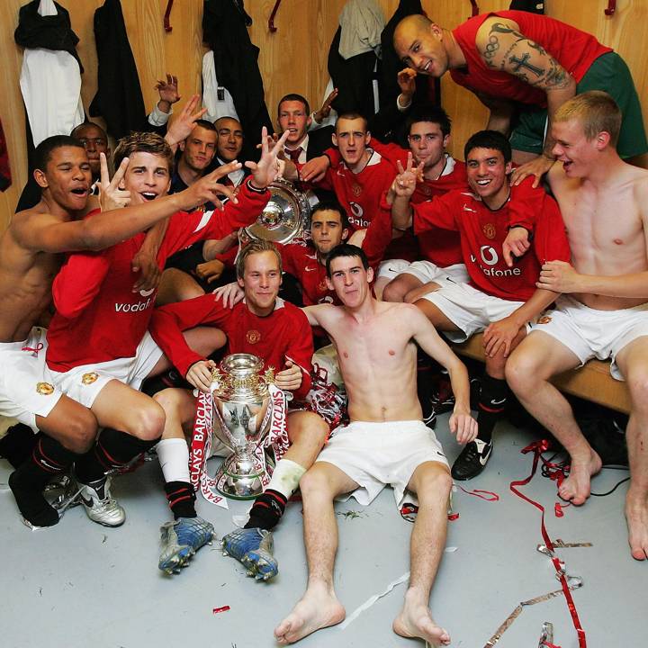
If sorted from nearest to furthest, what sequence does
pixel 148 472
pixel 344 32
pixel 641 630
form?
pixel 641 630 → pixel 148 472 → pixel 344 32

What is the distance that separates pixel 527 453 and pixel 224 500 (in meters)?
1.38

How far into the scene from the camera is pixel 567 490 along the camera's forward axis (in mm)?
2768

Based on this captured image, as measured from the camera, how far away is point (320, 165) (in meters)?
3.92

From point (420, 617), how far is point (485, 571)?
0.45 metres

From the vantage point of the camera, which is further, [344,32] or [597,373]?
[344,32]

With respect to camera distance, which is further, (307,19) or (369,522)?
(307,19)

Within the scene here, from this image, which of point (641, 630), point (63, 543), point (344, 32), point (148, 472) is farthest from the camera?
point (344, 32)

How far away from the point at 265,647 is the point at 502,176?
2.16 m

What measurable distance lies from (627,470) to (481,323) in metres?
0.89

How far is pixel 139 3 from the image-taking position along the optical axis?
450 centimetres

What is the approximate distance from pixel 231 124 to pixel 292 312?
1773 mm

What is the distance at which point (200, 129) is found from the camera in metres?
3.94

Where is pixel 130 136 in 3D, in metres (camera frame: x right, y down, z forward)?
(-0.77, -0.75, 2.77)

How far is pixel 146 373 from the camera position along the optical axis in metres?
2.93

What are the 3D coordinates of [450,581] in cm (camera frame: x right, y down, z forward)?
(42, 85, 229)

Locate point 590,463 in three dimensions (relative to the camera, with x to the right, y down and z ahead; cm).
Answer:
(109, 57, 284)

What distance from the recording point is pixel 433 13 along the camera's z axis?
452cm

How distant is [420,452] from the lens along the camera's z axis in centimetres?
261

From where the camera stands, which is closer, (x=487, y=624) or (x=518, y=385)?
(x=487, y=624)

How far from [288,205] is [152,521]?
1.83 meters

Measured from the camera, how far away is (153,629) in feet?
6.84

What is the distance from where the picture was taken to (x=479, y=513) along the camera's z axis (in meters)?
2.68
